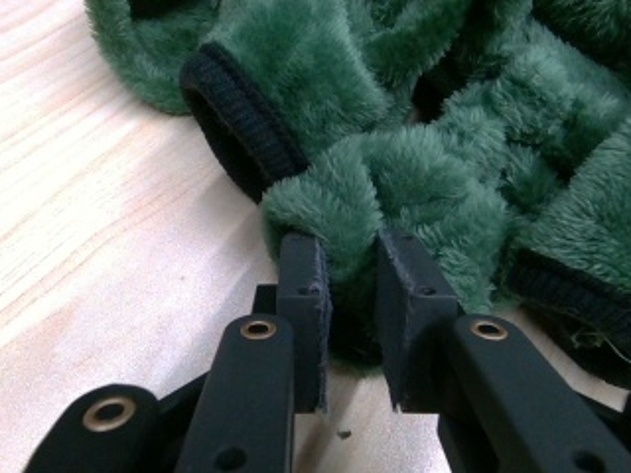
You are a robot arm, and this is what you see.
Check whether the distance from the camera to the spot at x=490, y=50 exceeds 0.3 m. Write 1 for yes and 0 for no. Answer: 0
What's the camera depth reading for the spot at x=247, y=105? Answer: The spot at x=247, y=105 sits about 0.100 m away.
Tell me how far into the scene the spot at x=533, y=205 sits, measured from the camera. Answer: Approximately 0.108 m.
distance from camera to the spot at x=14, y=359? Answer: Estimated at 0.101 m.
